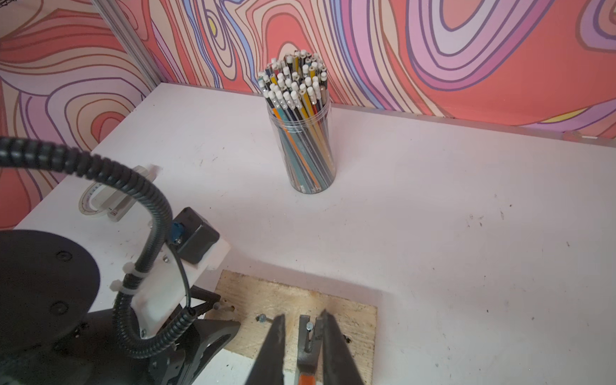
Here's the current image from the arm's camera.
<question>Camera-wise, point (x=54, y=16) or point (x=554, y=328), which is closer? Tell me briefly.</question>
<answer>Of point (x=554, y=328) and point (x=54, y=16), the one nearer the lens is point (x=554, y=328).</answer>
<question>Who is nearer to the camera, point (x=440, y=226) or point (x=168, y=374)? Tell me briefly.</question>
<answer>Out of point (x=440, y=226) and point (x=168, y=374), closest to the camera is point (x=168, y=374).</answer>
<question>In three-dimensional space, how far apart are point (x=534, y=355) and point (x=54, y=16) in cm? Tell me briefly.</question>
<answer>A straight line from point (x=534, y=355) to point (x=54, y=16) would be 94.5 cm long.</answer>
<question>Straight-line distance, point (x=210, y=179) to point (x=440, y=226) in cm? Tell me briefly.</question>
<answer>The segment joining point (x=210, y=179) and point (x=440, y=226) has a length of 40.8 cm.</answer>
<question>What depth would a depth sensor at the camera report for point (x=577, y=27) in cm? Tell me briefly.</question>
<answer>Point (x=577, y=27) is at a depth of 32.4 cm.</answer>
